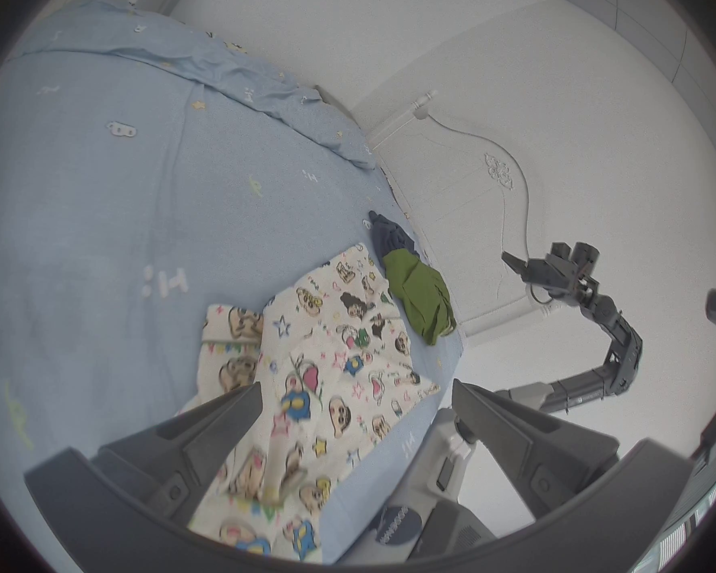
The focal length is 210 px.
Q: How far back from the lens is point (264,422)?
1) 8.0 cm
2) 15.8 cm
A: 2)
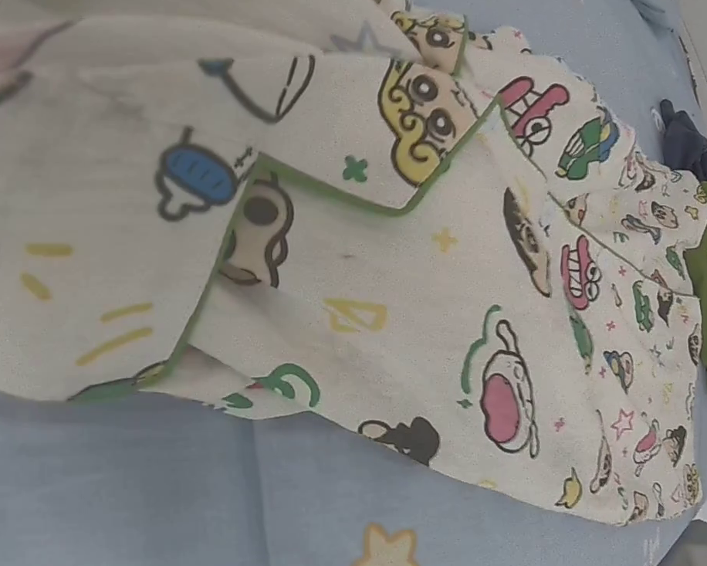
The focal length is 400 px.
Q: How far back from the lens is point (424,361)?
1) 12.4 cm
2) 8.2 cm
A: 1)
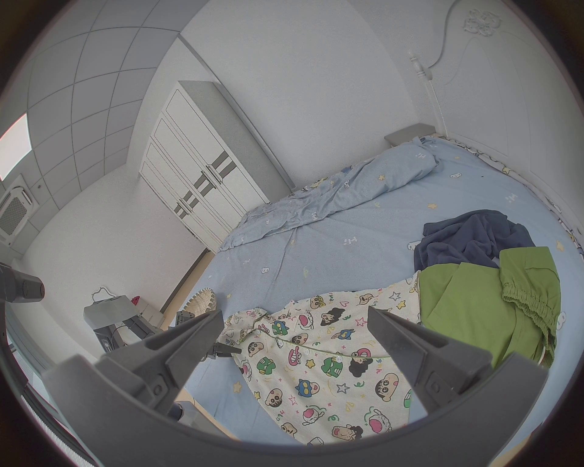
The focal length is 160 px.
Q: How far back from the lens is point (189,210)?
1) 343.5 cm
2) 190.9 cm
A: 2)
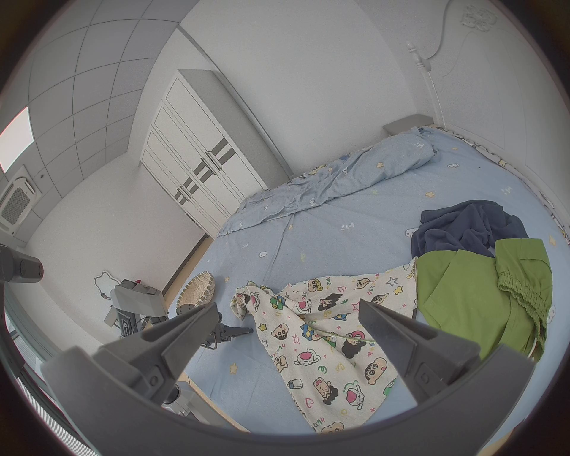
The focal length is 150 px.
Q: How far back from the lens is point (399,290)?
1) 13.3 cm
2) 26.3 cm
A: 2)
